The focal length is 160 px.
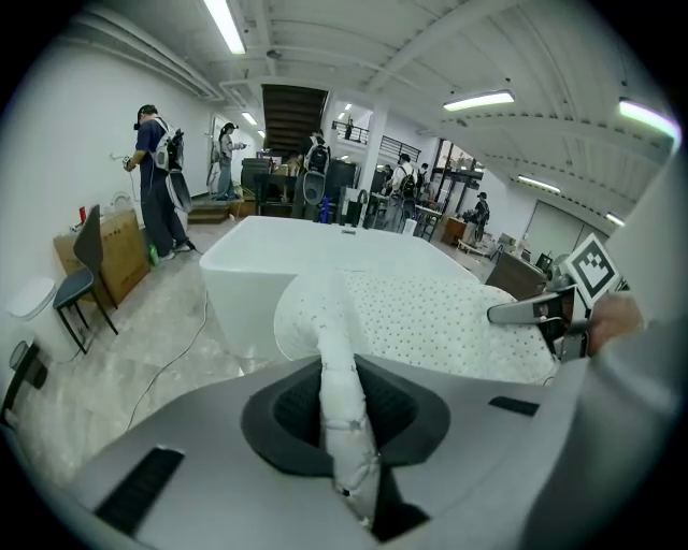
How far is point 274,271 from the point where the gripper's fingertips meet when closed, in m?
0.473

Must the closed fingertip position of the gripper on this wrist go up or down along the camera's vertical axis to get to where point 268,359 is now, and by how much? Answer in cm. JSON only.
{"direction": "down", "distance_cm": 40.7}

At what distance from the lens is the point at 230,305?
1.858 feet

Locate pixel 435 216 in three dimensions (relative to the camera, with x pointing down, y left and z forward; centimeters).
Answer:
(-142.0, -228.6, 338.7)

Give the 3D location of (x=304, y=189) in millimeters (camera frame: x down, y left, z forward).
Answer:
(-1171, 466, 2012)

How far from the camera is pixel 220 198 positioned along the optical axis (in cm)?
257.9

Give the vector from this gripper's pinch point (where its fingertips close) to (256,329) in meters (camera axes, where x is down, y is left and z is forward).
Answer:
(0.184, 0.378, 0.550)

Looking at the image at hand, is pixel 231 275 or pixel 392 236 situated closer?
pixel 231 275

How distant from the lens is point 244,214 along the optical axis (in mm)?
2687

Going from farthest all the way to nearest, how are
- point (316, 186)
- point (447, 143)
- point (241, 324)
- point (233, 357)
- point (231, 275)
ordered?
point (447, 143) → point (316, 186) → point (233, 357) → point (241, 324) → point (231, 275)

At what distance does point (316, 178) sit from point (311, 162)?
226 millimetres

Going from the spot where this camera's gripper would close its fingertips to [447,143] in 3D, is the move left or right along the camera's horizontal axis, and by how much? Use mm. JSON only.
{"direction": "right", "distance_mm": 4077}

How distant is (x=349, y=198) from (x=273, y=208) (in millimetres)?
1411

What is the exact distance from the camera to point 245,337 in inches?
26.94

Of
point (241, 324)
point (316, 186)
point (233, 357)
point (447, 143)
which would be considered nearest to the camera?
point (241, 324)

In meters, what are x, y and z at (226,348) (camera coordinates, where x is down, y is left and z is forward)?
(0.415, 0.646, 0.773)

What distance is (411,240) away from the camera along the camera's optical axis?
1.251m

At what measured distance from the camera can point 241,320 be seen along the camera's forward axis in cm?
61.9

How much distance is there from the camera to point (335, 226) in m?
1.133

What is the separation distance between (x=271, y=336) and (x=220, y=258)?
16.20 inches

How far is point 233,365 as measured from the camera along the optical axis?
0.708 metres

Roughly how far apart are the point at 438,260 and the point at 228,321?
1.317 meters

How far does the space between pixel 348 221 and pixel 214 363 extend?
2.815 meters

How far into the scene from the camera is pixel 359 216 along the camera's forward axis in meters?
2.901

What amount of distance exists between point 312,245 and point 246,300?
0.543 m

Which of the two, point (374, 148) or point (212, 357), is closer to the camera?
point (212, 357)
